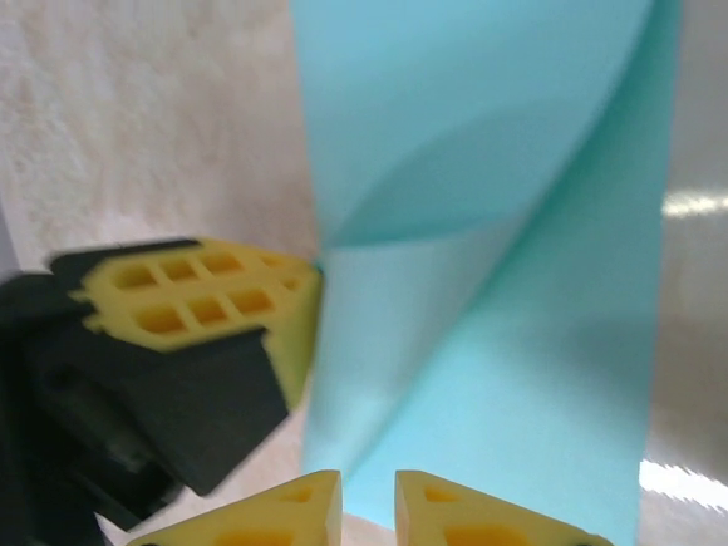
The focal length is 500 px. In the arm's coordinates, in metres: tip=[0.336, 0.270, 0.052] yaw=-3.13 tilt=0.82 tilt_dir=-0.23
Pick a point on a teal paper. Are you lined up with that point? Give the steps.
Teal paper: at (451, 112)
Going straight down, the gripper lands at: (493, 416)
Error right in the image ≈ -0.014 m
Error up in the image ≈ 0.071 m
Image right, in the arm's axes = (cos(yaw), sin(yaw)) = (cos(-3.13), sin(-3.13)) = (-1.000, -0.012)
Image up, in the arm's axes = (-sin(yaw), cos(yaw)) = (0.012, -1.000)
Move = error right · image right + error up · image up = -0.014 · (-1.000, -0.012) + 0.071 · (0.012, -1.000) = (0.015, -0.071) m
Target = tip + move = (0.336, 0.270) + (0.015, -0.071) = (0.351, 0.199) m
Distance to move = √(0.015² + (-0.071)²) = 0.073 m
Lined up (within 0.02 m)? 0.073 ≥ 0.02, so no
